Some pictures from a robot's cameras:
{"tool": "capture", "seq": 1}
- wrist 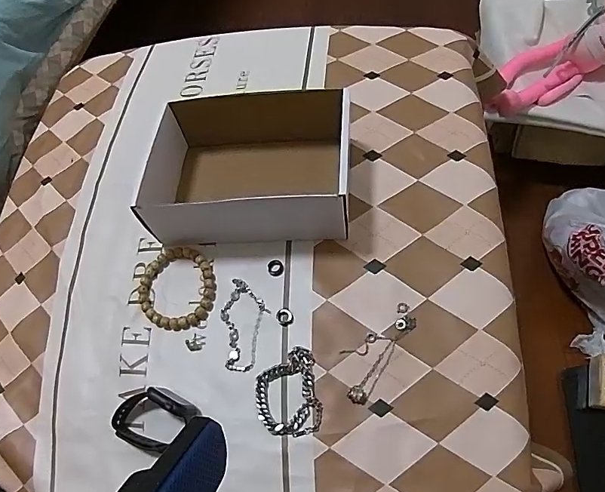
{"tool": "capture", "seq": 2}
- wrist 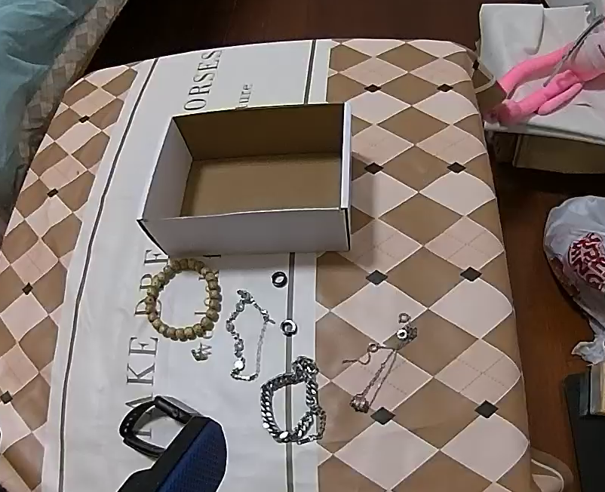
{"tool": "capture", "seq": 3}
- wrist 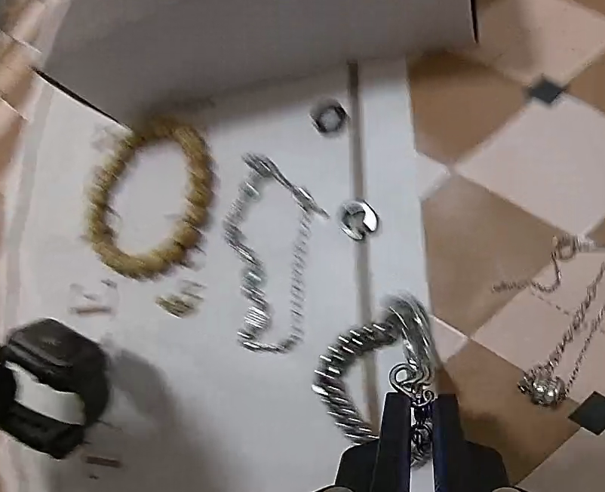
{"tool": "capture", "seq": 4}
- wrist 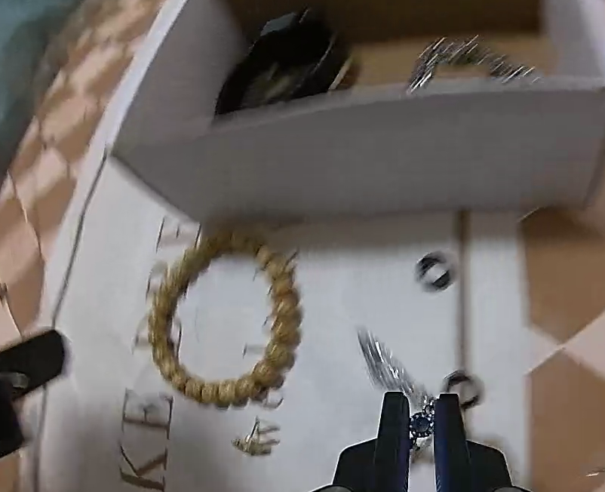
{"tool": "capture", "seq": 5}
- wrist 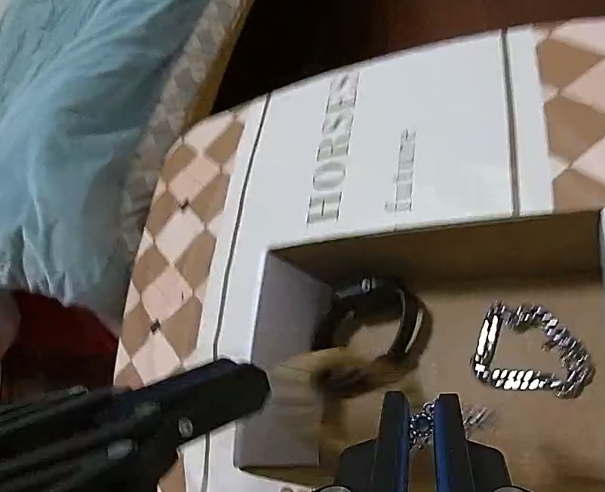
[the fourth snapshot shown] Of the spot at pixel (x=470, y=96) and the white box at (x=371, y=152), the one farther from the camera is the white box at (x=371, y=152).
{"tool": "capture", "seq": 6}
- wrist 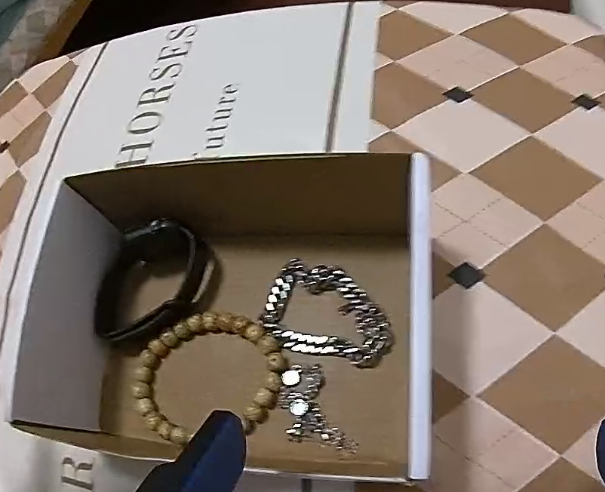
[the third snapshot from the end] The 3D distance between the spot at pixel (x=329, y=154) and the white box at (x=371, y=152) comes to 1.4 centimetres.
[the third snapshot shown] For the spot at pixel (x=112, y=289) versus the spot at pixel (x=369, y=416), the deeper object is the spot at pixel (x=112, y=289).
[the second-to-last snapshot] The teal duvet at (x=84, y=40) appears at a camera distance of 55.0 centimetres.
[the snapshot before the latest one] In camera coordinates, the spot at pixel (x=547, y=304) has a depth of 21.7 centimetres.
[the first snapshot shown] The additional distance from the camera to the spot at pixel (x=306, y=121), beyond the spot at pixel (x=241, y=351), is 6.7 centimetres.
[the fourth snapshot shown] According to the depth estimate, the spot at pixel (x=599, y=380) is 13.0 centimetres from the camera.
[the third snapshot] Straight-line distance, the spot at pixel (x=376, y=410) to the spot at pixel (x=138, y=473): 11.8 centimetres.
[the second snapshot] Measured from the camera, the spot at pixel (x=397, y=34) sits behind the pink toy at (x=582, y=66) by 46.8 centimetres.
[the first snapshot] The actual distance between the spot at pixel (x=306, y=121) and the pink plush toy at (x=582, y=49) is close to 68.6 centimetres.
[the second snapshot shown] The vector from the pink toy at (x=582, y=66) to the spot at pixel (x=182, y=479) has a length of 99.6 centimetres.
